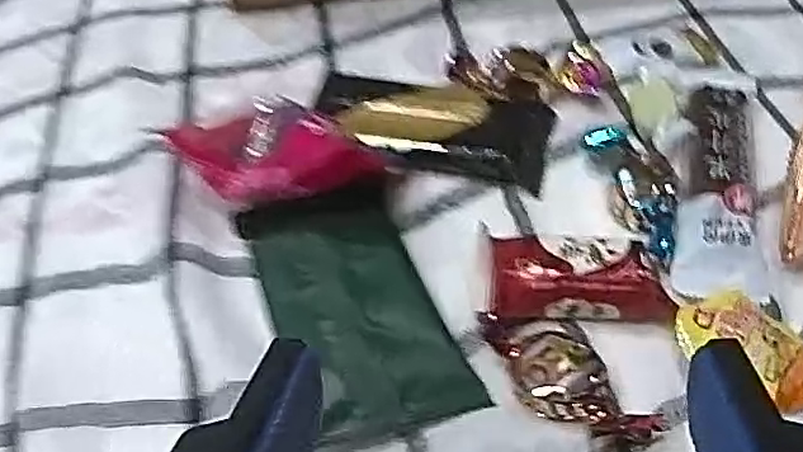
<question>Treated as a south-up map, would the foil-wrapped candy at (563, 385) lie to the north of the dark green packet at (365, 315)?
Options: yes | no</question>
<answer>yes</answer>
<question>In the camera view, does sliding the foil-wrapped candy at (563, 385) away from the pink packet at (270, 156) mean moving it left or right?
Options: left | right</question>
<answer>right</answer>
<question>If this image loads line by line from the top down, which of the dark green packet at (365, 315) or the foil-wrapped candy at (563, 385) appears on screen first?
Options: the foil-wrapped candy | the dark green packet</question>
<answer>the dark green packet</answer>
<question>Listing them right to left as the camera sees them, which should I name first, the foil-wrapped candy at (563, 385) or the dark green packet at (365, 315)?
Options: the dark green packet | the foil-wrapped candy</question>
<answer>the foil-wrapped candy</answer>
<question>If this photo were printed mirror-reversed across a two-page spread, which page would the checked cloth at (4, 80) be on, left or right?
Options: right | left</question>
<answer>right</answer>
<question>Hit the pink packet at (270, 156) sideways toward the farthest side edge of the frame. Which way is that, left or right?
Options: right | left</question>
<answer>right</answer>
